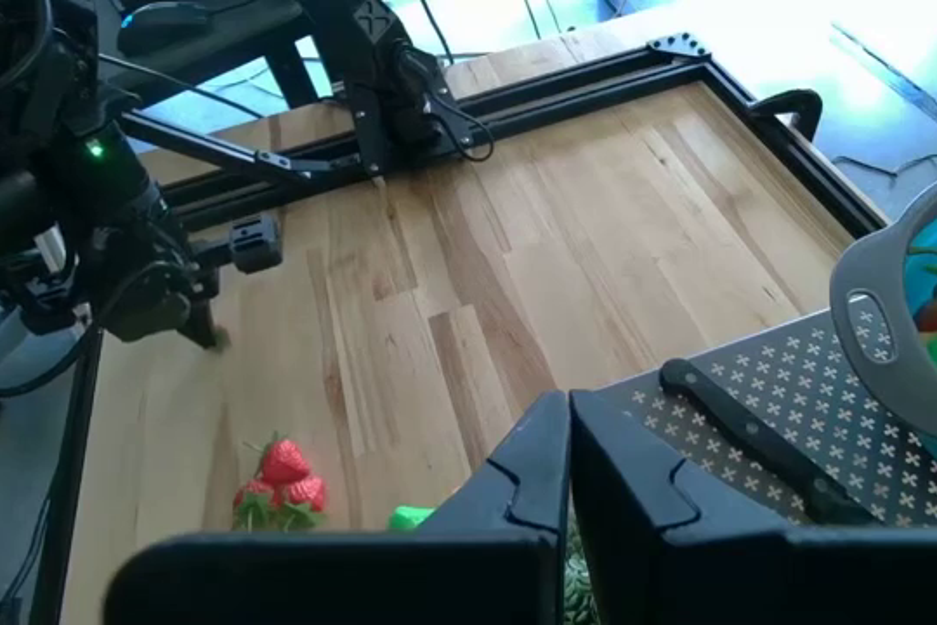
Q1. More than 2 inches wide: is that true of the strawberry near column 285, row 467? (yes/no)
A1. no

Q2. Checking: how far is the strawberry near column 285, row 467 from my camera right now? A rough figure will do. Write numbers in words.
A2. seventeen inches

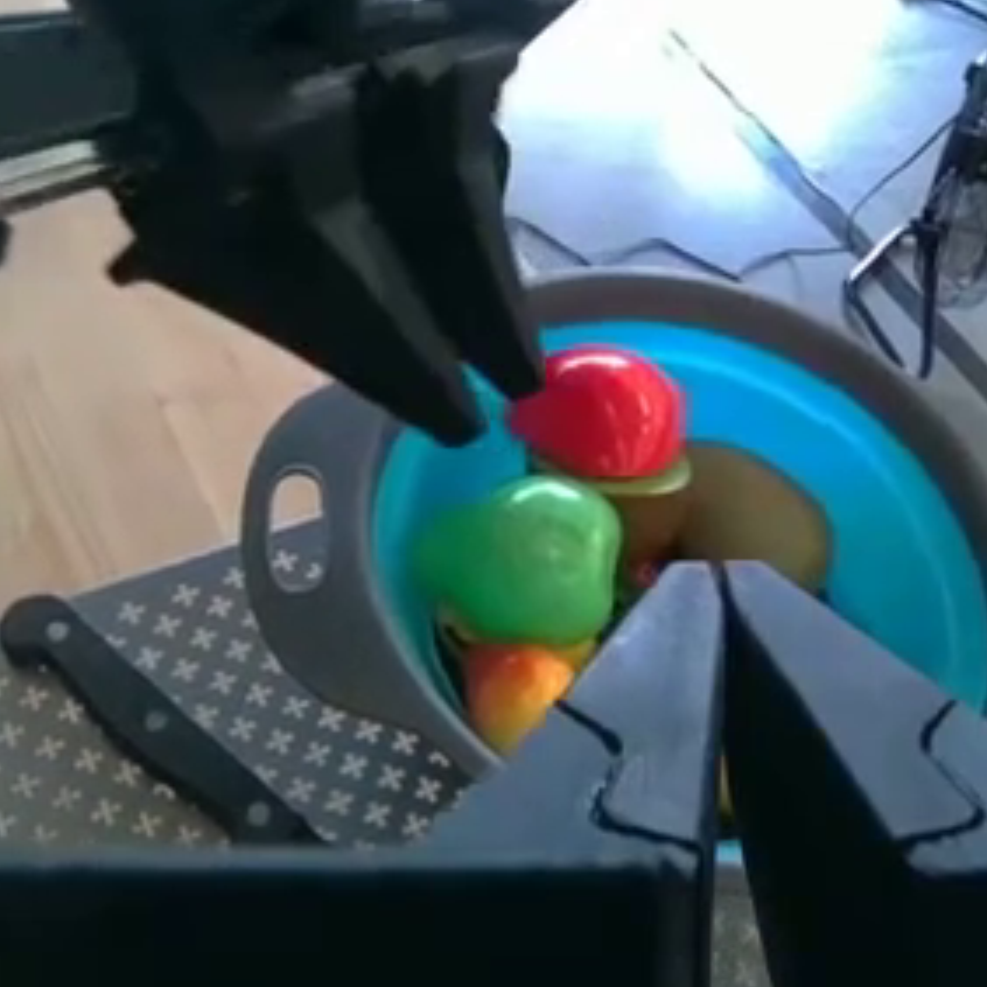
Q3. More than 1 inch wide: is that true of the red fruit near column 596, row 421? (yes/no)
A3. yes

Q4. Checking: how far is the red fruit near column 596, row 421 from my camera right now? A rough figure will do. Write numbers in words.
A4. thirteen inches

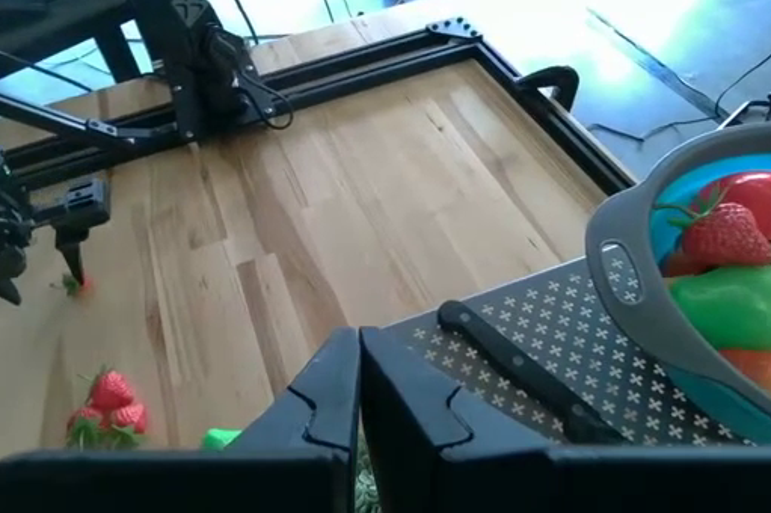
Q5. Checking: how far is the black-handled knife from my camera right now? A rough figure will do. Write numbers in words.
A5. ten inches

